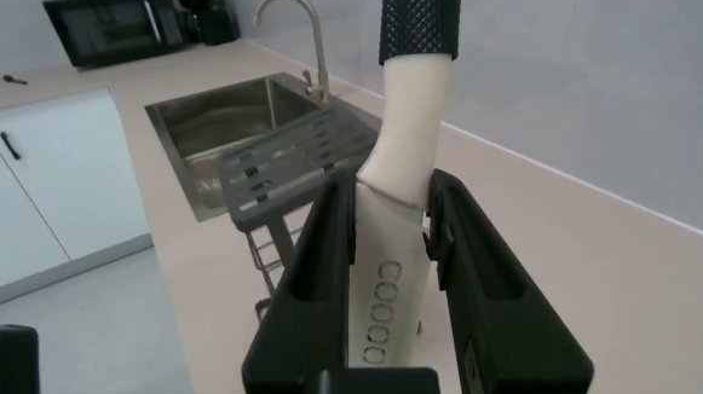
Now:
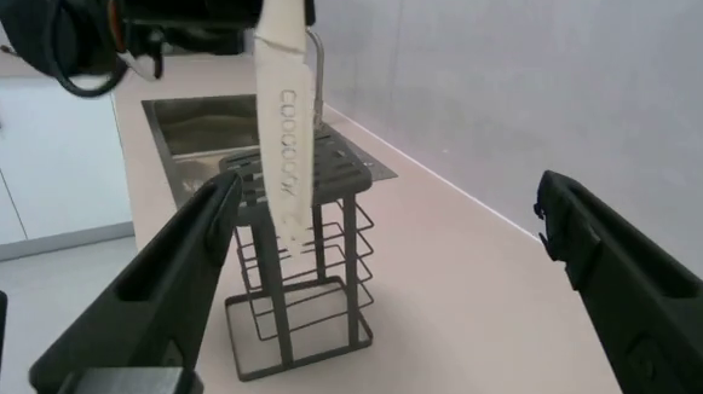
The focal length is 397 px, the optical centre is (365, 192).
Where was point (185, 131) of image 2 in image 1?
[194, 129]
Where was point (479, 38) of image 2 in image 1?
out of view
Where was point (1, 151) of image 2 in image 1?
[26, 180]
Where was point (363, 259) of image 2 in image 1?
hidden
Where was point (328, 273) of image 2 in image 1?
hidden
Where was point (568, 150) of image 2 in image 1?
[610, 78]
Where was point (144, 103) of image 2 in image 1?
[148, 108]
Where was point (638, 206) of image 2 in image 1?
out of view
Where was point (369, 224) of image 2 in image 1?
hidden
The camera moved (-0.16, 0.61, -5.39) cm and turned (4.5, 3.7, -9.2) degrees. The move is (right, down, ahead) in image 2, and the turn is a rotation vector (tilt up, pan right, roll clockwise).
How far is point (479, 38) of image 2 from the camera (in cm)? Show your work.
In image 1: out of view, so can't triangulate
Estimated depth ≈ 74.0 cm
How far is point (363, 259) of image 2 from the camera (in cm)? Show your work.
In image 1: hidden, so can't triangulate
Estimated depth ≈ 54.0 cm
